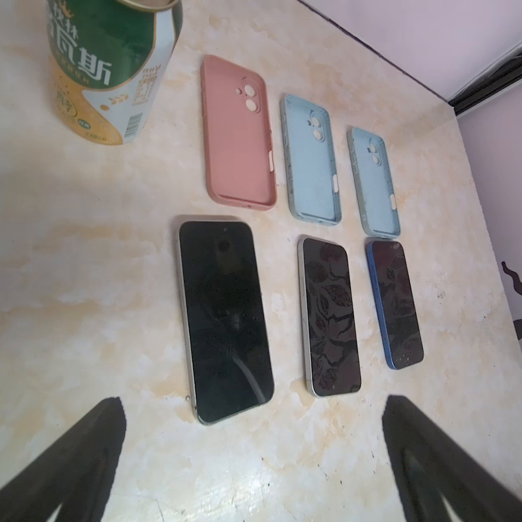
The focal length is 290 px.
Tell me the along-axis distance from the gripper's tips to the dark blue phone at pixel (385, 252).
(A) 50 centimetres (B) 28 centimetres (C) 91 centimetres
B
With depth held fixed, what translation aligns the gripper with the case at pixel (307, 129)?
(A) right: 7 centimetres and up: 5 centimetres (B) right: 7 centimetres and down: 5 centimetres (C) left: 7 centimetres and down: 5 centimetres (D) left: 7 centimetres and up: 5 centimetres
A
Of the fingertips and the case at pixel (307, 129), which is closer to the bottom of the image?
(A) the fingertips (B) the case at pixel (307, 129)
A
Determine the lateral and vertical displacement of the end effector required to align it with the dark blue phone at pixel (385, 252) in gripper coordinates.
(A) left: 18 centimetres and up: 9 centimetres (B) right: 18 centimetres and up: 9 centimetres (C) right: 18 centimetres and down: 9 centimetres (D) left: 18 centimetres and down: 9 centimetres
C
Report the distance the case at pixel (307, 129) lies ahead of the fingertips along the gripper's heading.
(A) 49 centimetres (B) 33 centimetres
B
